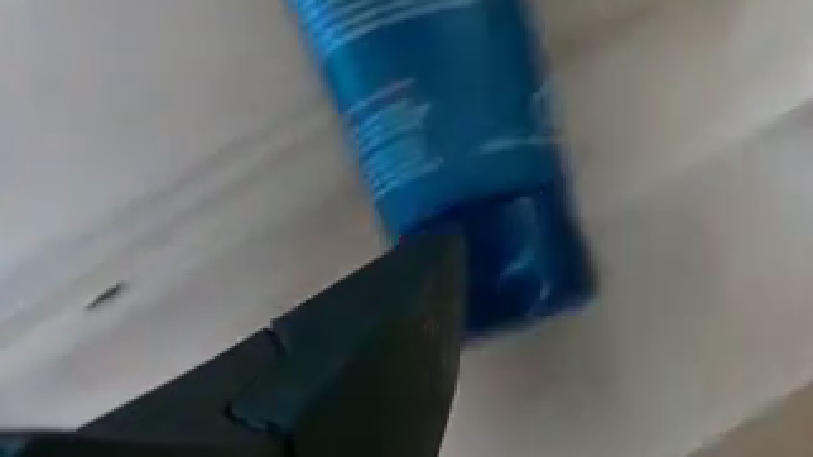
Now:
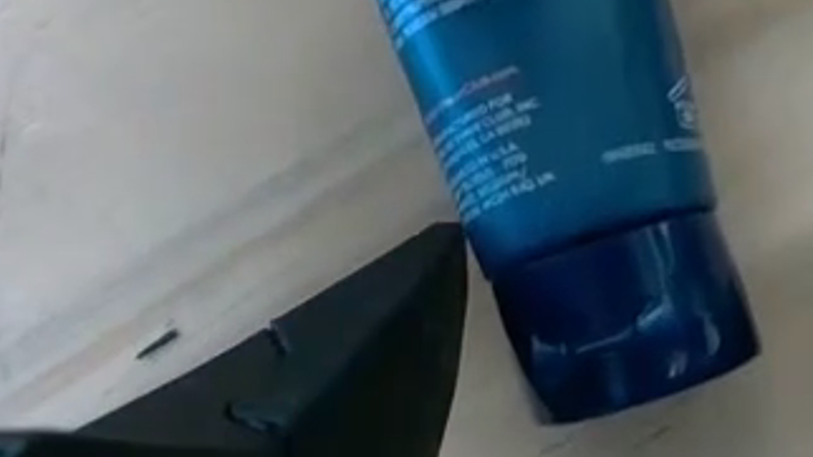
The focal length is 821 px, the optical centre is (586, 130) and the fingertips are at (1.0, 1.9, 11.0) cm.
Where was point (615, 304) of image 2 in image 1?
[490, 254]
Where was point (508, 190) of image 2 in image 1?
[407, 174]
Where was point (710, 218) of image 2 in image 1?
[564, 191]
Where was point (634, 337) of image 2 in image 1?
[500, 282]
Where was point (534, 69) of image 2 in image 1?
[427, 81]
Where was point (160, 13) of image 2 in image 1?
[105, 20]
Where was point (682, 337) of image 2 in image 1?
[537, 282]
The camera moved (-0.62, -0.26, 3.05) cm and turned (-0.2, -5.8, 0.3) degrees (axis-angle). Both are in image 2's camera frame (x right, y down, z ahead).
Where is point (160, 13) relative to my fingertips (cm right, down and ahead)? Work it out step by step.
Same point in image 1: (105, 20)
Lens distortion: small
Corrected for the turn = (105, 20) rotated by (0.2, 5.8, -0.3) degrees = (210, 25)
Parallax in x = 210 - 160 = 50 px
Pixels from centre = 210 - 586 = -376 px
Depth = (focal length * move right - pixels from centre * move ahead) / parallax = (821 * (-0.62) - (-376) * 3.05) / 50 = (-509.02 - (-1146.8)) / 50 = 637.78 / 50 = 12.8 cm
Right of the camera = (x - centre x) * depth / focal length = (160 - 586) * 12.8 / 821 = -6.6 cm
Down from the camera = (y - centre y) * depth / focal length = (13 - 130) * 12.8 / 821 = -1.8 cm
Offset = (right, down, depth) - fingertips = (-6.6, -1.8, 12.8) - (1.0, 1.9, 11.0) = (-7.6, -3.7, 1.8) cm
If I closed now, would that point be between the fingertips? no
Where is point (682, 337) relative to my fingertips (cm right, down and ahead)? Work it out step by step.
Same point in image 1: (537, 282)
Lens distortion: small
Corrected for the turn = (537, 282) rotated by (0.2, 5.8, -0.3) degrees = (621, 279)
Parallax in x = 621 - 682 = -61 px
Pixels from centre = 621 - 586 = 35 px
Depth = (focal length * move right - pixels from centre * move ahead) / parallax = (821 * (-0.62) - 35 * 3.05) / (-61) = (-509.02 - 106.75) / (-61) = -615.77 / (-61) = 10.1 cm
Right of the camera = (x - centre x) * depth / focal length = (682 - 586) * 10.1 / 821 = 1.2 cm
Down from the camera = (y - centre y) * depth / focal length = (337 - 130) * 10.1 / 821 = 2.5 cm
Offset = (right, down, depth) - fingertips = (1.2, 2.5, 10.1) - (1.0, 1.9, 11.0) = (0.2, 0.6, -0.9) cm
If I closed now, would that point be between the fingertips? yes
